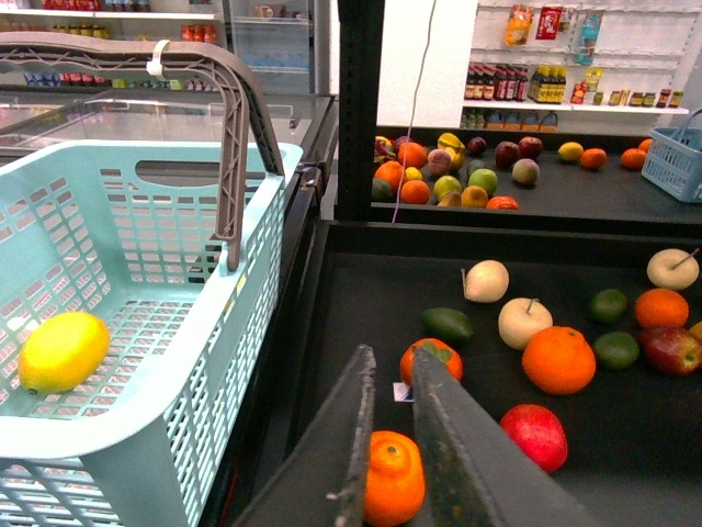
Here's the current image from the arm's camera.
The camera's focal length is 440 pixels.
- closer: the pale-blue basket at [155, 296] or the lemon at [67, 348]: lemon
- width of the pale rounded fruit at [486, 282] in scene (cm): 7.9
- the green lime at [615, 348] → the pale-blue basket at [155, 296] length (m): 0.675
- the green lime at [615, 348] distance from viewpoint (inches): 26.6
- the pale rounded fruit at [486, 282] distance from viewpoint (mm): 798
